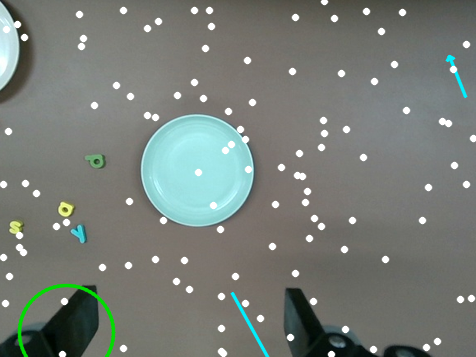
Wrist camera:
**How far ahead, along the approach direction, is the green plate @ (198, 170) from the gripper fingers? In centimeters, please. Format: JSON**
{"result_cm": 42.7}

